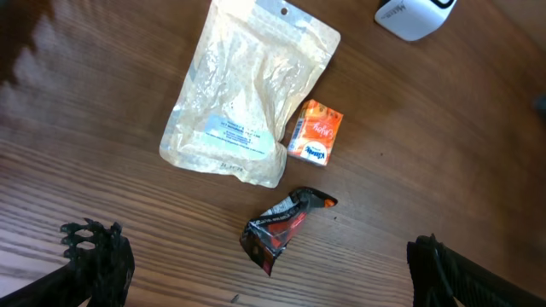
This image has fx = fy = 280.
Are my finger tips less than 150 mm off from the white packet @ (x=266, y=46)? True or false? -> false
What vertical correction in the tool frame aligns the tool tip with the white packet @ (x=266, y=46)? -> up: 43 mm
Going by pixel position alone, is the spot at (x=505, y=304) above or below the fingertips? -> below
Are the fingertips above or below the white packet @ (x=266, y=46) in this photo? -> below
